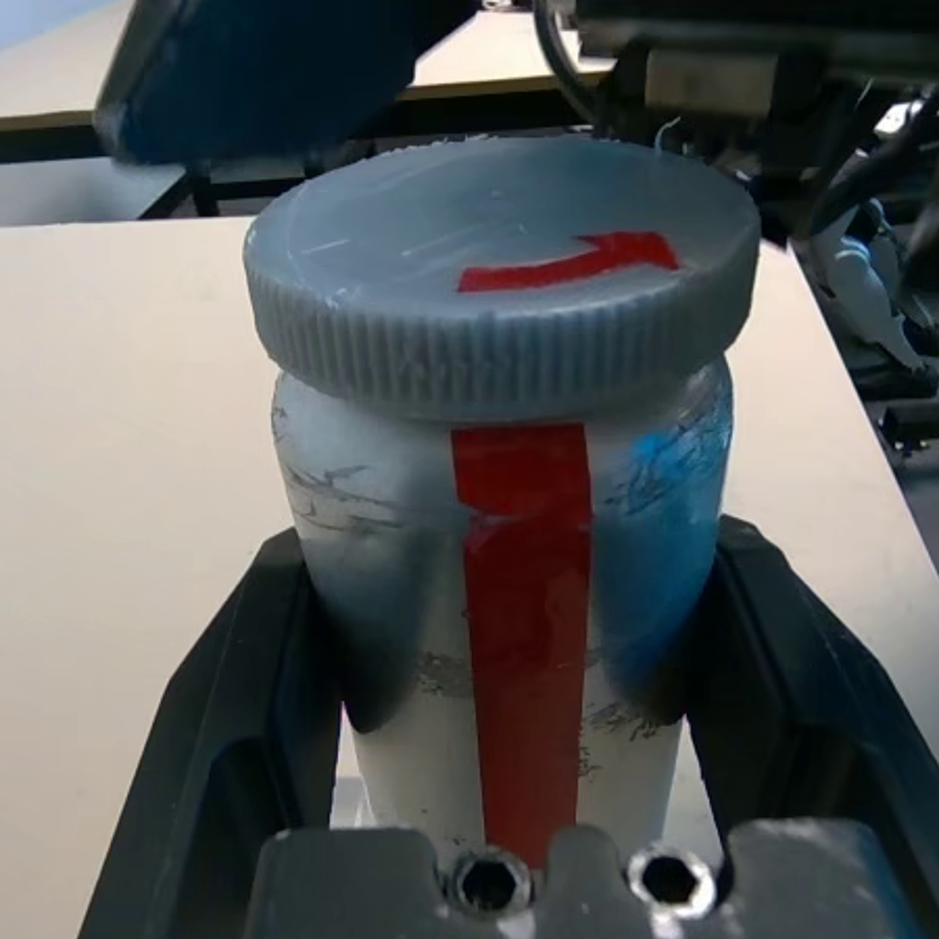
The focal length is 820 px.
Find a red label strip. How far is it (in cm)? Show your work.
Position in the image: (524, 629)
Edges: (473, 651), (585, 641)
Span in the image = √((585 − 473)² + (651 − 641)²) = 112 px
True span ≈ 1.4 cm
Distance = focal length × true span / span in the image = 820 × 1.4 / 112 = 10.2 cm
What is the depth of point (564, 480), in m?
0.089
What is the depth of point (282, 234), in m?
0.099
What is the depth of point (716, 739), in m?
0.108
